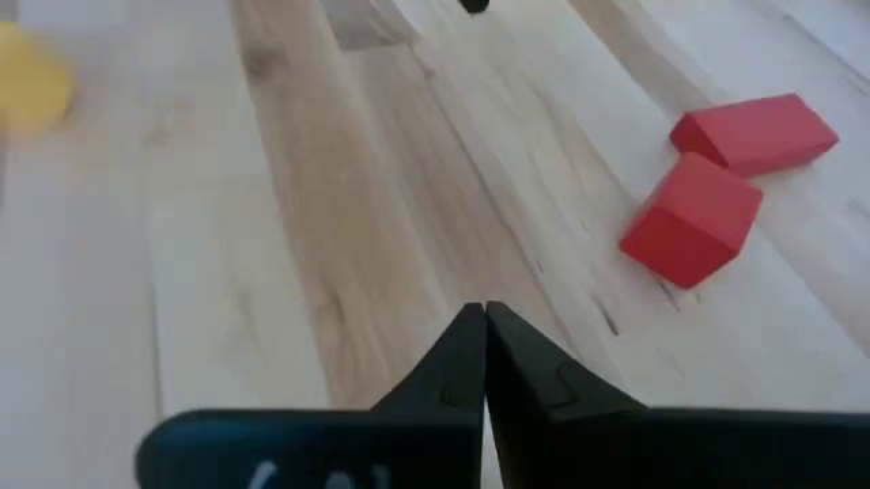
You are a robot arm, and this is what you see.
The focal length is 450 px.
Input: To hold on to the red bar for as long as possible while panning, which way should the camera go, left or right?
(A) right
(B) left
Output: A
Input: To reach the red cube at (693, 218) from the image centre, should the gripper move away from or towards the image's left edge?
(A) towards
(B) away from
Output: B
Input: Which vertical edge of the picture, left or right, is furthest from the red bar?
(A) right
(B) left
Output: B
